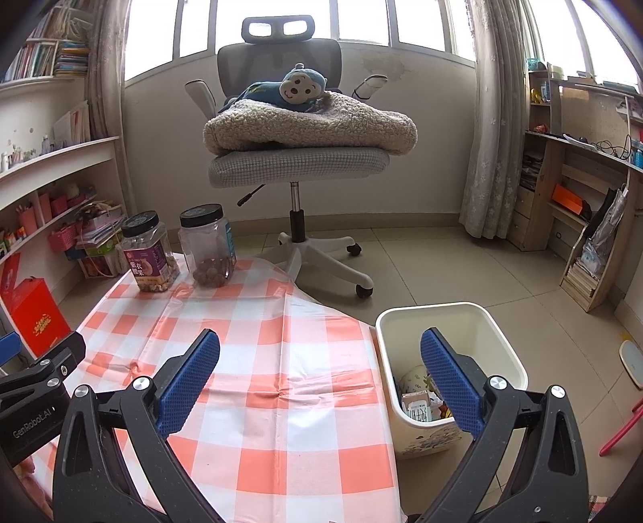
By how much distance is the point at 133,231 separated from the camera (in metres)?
0.397

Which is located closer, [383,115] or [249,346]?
[249,346]

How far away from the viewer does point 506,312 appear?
736 millimetres

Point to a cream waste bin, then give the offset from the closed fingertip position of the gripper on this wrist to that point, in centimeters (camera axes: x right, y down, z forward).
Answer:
(454, 322), offset (25.5, 7.8, 29.0)

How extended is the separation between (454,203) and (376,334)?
52.93 inches

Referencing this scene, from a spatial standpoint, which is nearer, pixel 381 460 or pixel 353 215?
pixel 381 460

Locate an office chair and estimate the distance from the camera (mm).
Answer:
(297, 161), 507 mm

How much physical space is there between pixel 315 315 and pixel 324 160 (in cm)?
33.7

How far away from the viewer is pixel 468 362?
77 millimetres

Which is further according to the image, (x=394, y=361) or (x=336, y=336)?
(x=394, y=361)

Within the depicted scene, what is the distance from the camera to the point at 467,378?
7.0 cm

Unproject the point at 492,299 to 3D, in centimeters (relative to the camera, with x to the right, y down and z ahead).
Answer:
(67.9, 14.6, 80.6)

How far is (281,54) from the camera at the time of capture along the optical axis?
75.8cm

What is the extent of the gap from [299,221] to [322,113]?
0.394 m

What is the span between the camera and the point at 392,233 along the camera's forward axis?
1.338m

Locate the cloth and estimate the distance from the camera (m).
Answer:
(261, 362), 0.330 m

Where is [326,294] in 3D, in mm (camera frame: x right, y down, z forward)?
(16, 112, 890)

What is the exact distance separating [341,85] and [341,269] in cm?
94.2

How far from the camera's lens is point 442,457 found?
36.2 cm

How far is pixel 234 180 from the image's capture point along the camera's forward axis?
19.63 inches
